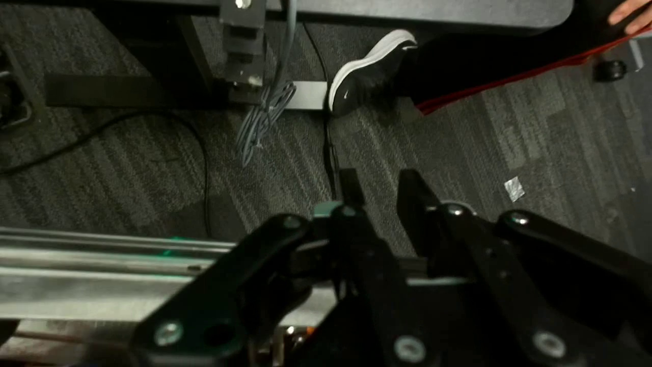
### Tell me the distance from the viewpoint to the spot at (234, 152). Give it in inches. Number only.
41.7

